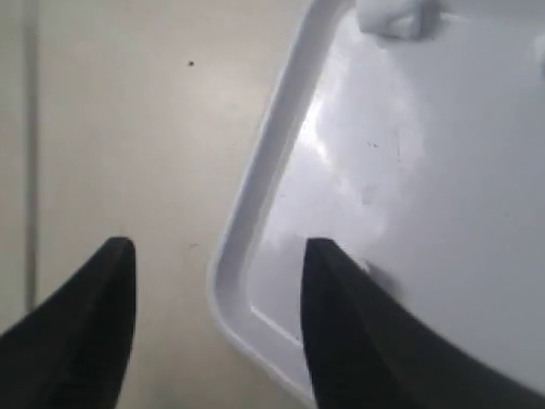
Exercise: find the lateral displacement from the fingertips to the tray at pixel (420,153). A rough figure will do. 84 mm right
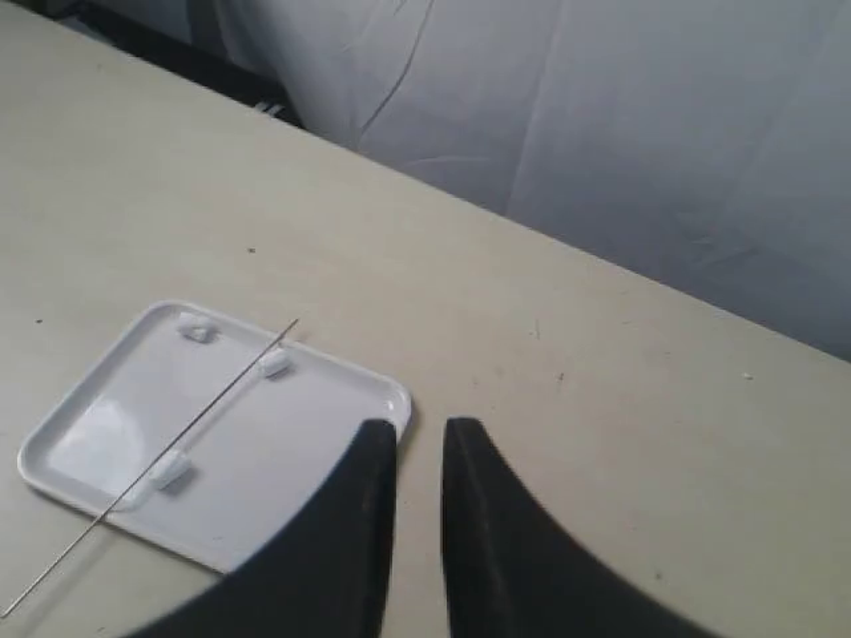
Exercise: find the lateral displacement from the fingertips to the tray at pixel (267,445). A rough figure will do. 123 mm left
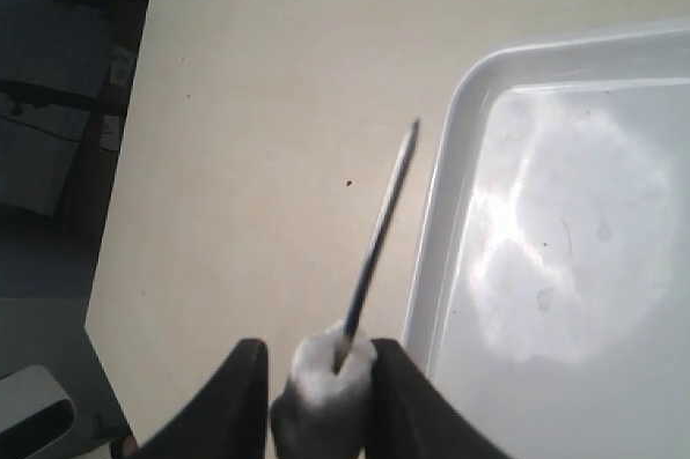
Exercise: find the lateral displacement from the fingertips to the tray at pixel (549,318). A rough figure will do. 89 mm right
